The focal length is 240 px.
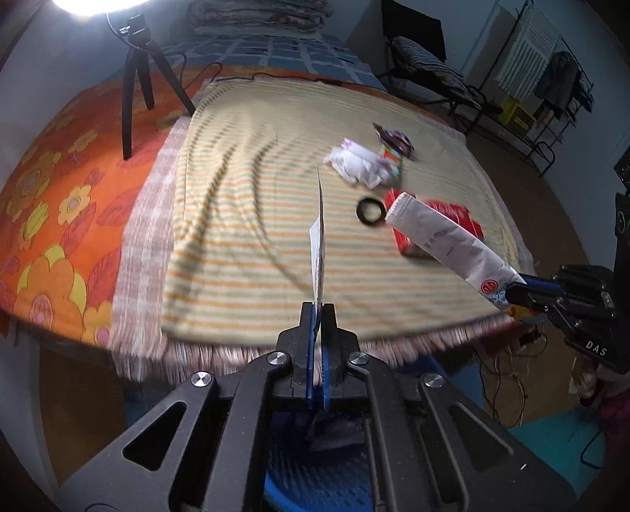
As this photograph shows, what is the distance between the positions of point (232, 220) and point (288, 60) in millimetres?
714

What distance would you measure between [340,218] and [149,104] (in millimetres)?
392

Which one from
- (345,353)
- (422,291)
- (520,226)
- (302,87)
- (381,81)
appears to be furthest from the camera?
(381,81)

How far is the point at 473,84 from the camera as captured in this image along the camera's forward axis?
4.781 ft

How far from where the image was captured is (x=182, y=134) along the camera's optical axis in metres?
0.271

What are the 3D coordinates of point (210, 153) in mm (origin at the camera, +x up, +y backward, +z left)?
(115, -258, 127)

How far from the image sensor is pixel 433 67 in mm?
868

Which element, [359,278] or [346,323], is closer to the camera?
[346,323]

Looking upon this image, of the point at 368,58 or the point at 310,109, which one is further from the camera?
the point at 368,58

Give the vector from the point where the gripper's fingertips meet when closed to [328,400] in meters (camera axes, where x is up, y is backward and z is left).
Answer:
(-0.013, 0.065, -0.004)

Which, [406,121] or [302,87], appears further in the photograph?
[406,121]

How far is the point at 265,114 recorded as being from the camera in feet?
1.068

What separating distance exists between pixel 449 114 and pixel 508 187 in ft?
2.715

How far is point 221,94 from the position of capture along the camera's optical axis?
1.111ft

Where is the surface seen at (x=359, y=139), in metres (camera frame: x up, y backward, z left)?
(0.170, -0.346, -0.067)

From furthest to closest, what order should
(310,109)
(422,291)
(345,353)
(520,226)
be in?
(520,226)
(310,109)
(422,291)
(345,353)

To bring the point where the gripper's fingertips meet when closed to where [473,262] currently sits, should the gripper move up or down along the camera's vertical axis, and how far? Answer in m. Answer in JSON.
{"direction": "up", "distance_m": 0.025}

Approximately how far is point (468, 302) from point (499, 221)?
23.3 cm

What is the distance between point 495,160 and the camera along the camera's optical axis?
1.395m

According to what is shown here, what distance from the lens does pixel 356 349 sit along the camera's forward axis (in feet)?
0.292

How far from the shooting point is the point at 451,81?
86.9cm

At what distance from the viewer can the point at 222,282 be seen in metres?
0.192

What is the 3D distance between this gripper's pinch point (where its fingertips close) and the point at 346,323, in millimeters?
79

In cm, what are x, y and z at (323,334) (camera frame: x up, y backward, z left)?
(-3.5, -9.7, -0.3)

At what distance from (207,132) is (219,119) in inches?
1.51

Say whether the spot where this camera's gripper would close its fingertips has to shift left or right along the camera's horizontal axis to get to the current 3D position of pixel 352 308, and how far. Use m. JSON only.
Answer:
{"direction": "right", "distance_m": 0.033}

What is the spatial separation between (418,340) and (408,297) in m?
0.046
